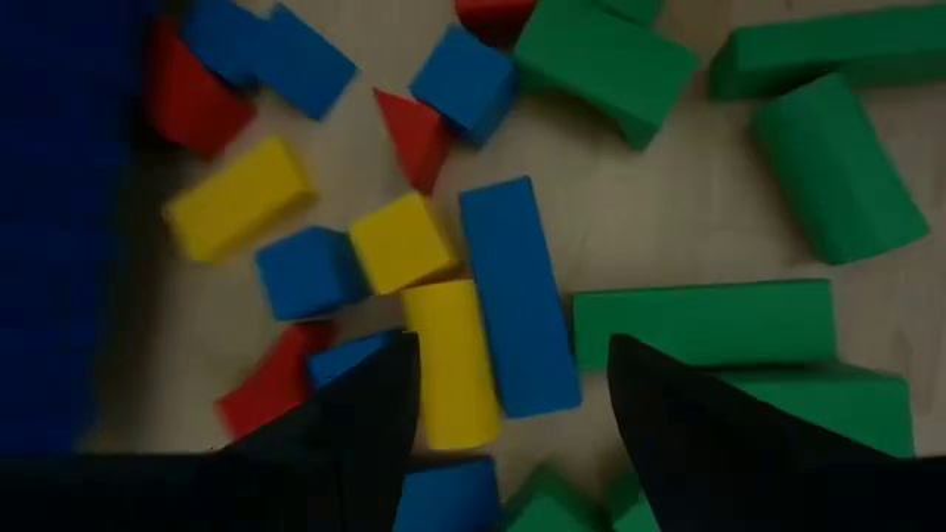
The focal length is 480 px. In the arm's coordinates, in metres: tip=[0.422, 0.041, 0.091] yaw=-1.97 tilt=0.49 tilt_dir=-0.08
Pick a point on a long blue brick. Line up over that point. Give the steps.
Long blue brick: at (515, 296)
Where the gripper would land: (536, 343)
Error right in the picture ≈ -0.008 m
Error up in the picture ≈ 0.017 m
Picture right, in the arm's axes = (cos(yaw), sin(yaw)) = (cos(-1.97), sin(-1.97)) = (-0.389, -0.921)
Picture up, in the arm's axes = (-sin(yaw), cos(yaw)) = (0.921, -0.389)
Move = error right × picture right + error up × picture up = -0.008 × (-0.389, -0.921) + 0.017 × (0.921, -0.389) = (0.019, 0.001) m
New position = tip + move = (0.422, 0.041) + (0.019, 0.001) = (0.441, 0.042) m
Distance to move = √(0.019² + 0.001²) = 0.019 m
Lined up before moving (within 0.02 m)? 0.019 < 0.02, so yes
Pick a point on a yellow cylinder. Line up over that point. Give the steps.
Yellow cylinder: at (450, 362)
Where the gripper would land: (536, 343)
Error right in the picture ≈ -0.031 m
Error up in the picture ≈ -0.007 m
Picture right, in the arm's axes = (cos(yaw), sin(yaw)) = (cos(-1.97), sin(-1.97)) = (-0.389, -0.921)
Picture up, in the arm's axes = (-sin(yaw), cos(yaw)) = (0.921, -0.389)
Move = error right × picture right + error up × picture up = -0.031 × (-0.389, -0.921) + (-0.007) × (0.921, -0.389) = (0.006, 0.031) m
New position = tip + move = (0.422, 0.041) + (0.006, 0.031) = (0.428, 0.072) m
Distance to move = √(0.006² + 0.031²) = 0.032 m
Lined up before moving (within 0.02 m)? 0.032 ≥ 0.02, so no
